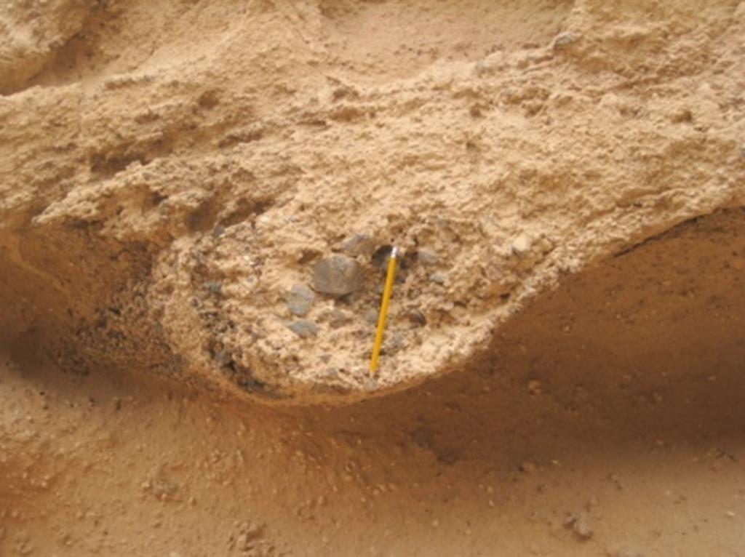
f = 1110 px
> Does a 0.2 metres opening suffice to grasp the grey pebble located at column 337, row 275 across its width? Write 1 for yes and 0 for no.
1
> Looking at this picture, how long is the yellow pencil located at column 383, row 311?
That's around 18.4 centimetres.
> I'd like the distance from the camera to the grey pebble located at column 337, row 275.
Estimated at 161.8 centimetres.
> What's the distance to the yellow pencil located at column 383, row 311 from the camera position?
Looks like 159.2 centimetres.
